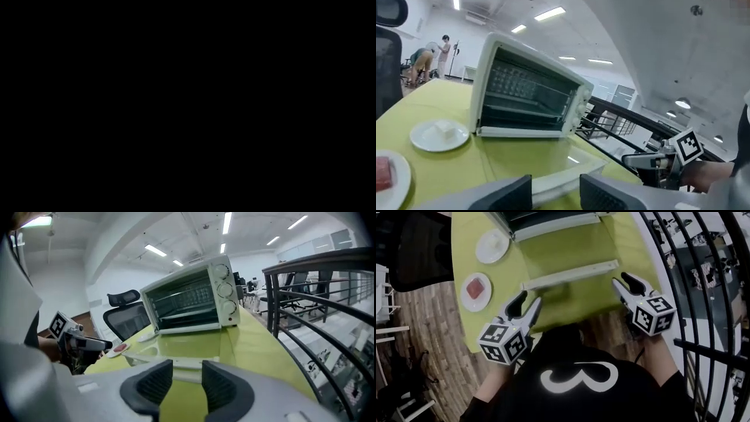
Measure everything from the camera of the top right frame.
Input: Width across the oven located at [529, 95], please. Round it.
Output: Maybe 10 in.
